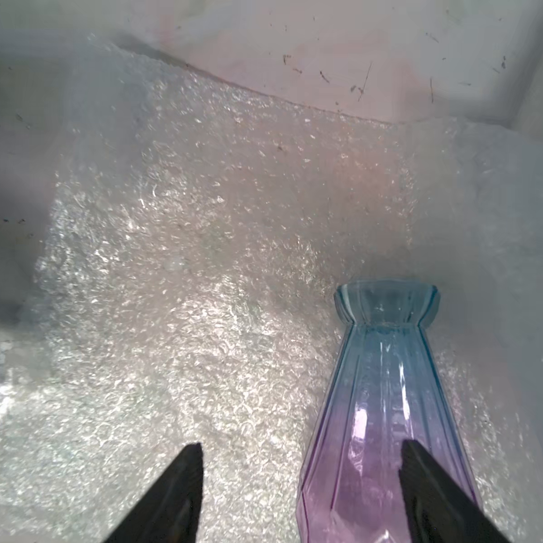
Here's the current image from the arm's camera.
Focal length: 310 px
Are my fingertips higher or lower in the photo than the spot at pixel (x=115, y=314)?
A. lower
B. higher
A
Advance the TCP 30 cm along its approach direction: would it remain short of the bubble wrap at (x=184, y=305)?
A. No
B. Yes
A
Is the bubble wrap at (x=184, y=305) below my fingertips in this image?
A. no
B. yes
A
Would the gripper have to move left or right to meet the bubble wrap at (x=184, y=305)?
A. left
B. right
A
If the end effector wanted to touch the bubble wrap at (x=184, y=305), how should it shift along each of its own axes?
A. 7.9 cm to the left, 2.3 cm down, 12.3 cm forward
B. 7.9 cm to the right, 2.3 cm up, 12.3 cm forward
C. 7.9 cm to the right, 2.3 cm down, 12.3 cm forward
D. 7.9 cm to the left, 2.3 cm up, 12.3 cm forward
A
